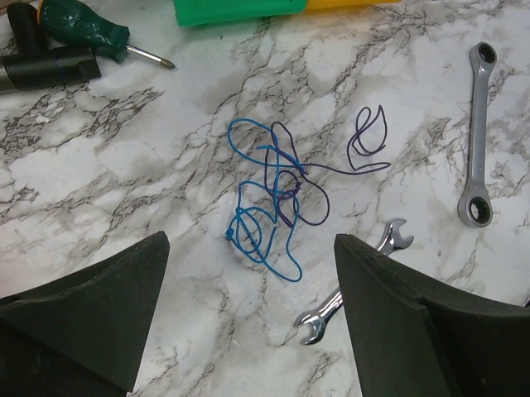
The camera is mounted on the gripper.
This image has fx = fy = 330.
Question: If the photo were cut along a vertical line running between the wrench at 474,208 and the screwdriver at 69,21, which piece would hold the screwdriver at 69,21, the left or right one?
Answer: left

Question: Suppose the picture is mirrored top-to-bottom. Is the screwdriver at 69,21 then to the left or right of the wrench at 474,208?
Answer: left

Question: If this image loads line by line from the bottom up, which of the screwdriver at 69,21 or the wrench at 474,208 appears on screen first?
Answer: the wrench

